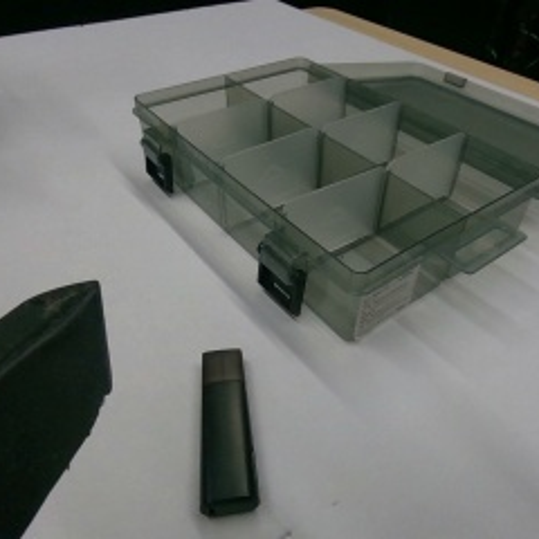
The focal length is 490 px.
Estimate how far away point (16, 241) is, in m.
0.25
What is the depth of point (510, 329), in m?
0.22
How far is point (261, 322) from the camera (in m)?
0.21
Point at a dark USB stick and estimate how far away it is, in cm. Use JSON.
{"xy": [227, 472], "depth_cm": 15.3}
